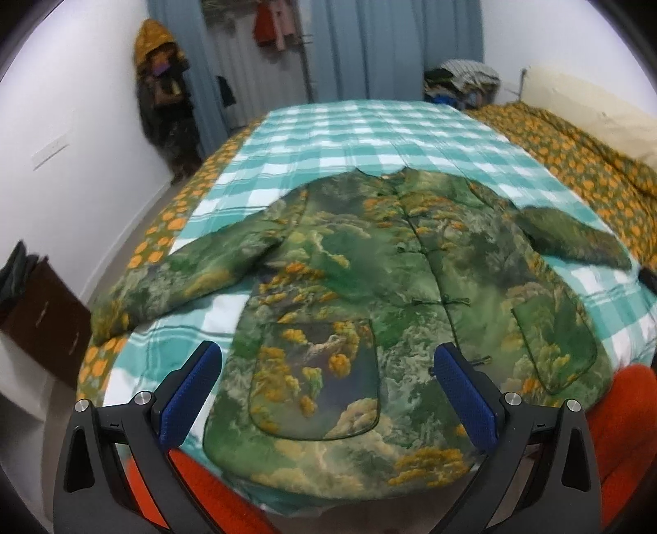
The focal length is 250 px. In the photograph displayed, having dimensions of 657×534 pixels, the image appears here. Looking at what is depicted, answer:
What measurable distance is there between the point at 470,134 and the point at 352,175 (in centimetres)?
84.2

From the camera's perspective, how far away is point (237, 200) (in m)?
0.607

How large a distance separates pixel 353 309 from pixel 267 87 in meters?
4.080

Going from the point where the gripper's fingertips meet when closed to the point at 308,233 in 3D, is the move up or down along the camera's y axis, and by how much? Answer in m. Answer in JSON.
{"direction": "up", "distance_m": 0.100}

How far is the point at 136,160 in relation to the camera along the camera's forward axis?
64.73 inches

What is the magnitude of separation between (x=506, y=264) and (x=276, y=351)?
381 mm

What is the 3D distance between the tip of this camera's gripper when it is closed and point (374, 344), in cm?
16.4

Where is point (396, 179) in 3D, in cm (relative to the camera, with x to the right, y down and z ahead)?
(16.6, -22.1, 55.9)

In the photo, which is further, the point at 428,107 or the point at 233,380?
the point at 428,107

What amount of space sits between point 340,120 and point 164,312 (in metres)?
1.163

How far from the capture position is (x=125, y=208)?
1609 millimetres

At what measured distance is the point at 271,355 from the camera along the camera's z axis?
283 mm

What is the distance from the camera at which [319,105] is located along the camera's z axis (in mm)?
1415

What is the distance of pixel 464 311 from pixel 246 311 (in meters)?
0.297

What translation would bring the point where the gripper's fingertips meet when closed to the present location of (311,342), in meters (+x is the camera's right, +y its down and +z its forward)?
(-0.018, 0.049, 0.161)

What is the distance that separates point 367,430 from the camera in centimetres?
21.1

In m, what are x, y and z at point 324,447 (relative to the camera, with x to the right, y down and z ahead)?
(-0.002, 0.172, 0.206)

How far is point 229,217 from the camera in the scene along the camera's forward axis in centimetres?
55.0

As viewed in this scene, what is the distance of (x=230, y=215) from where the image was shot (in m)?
0.559

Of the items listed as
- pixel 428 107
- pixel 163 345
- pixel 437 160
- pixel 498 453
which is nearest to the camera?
pixel 498 453

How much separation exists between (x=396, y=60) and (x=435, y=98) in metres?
0.518

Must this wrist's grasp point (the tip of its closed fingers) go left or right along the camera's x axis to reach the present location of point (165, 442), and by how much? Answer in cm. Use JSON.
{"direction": "left", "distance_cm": 5.2}

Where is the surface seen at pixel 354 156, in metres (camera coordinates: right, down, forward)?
(0.088, -0.359, 0.728)

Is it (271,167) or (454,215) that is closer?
(454,215)

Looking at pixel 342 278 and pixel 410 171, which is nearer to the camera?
pixel 342 278

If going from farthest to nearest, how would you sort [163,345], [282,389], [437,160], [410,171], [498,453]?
[437,160] > [410,171] > [163,345] > [282,389] > [498,453]

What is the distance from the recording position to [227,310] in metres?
0.365
